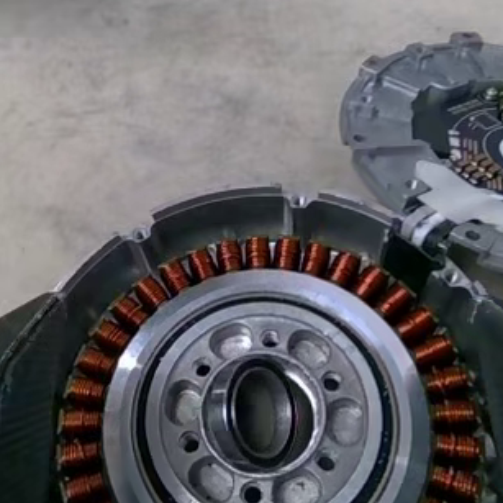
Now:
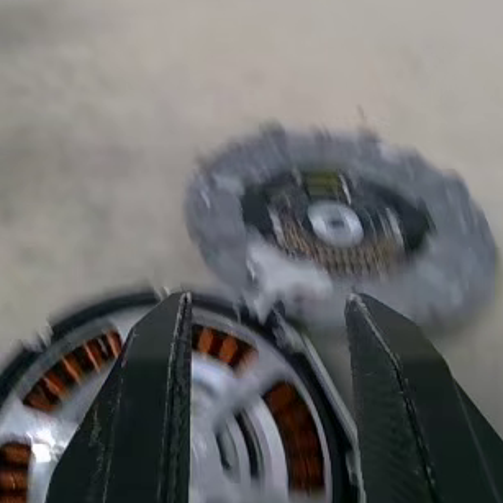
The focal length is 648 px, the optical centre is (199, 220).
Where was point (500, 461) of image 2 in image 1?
on the gripper
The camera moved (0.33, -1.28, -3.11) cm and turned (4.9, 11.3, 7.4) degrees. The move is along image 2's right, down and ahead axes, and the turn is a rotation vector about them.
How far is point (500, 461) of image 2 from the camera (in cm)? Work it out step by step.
Same point in image 1: it moves with the camera, so can't triangulate
Estimated depth: about 6.9 cm
